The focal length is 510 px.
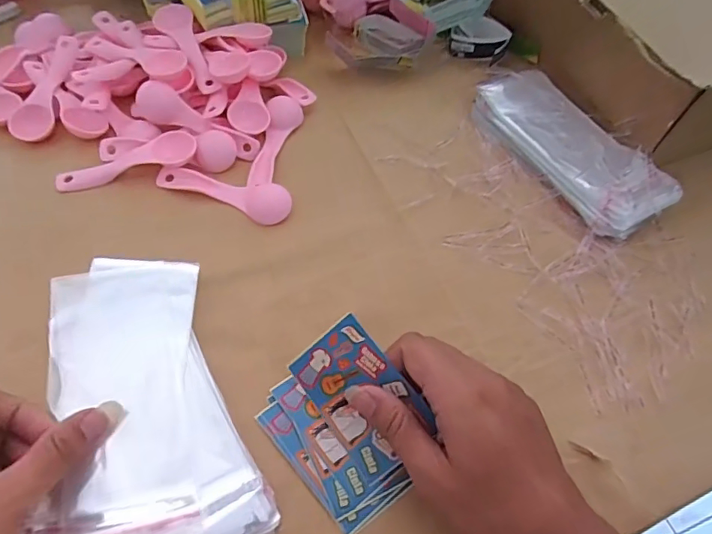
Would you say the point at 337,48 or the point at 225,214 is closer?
the point at 225,214

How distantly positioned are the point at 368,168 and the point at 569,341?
0.22 m

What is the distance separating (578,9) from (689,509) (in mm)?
1260

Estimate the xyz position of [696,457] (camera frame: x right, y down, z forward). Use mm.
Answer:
(222, 124, 331)

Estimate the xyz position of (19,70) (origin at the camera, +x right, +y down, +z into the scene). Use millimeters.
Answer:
(-308, -180, 465)

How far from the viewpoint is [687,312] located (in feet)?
1.27

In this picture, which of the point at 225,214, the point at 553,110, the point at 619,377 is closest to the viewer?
the point at 619,377

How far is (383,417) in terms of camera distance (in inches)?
11.57

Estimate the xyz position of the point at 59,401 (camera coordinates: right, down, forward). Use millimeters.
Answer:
(-181, 82, 310)

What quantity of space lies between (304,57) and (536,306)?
351 millimetres

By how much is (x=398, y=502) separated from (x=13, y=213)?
0.35 metres

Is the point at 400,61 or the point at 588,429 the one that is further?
the point at 400,61

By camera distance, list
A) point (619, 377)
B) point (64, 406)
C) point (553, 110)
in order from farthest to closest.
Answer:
point (553, 110) → point (619, 377) → point (64, 406)

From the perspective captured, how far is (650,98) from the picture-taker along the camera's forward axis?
1.395 ft

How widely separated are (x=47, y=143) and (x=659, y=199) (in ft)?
1.69

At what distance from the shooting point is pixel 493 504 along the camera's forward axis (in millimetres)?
252

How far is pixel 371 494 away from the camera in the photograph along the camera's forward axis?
0.31 meters

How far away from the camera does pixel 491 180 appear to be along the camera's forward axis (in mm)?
448

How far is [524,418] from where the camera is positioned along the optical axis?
0.28 metres

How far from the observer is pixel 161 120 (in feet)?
1.45

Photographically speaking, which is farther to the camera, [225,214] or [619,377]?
[225,214]

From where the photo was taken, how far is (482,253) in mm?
409

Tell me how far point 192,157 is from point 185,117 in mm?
42
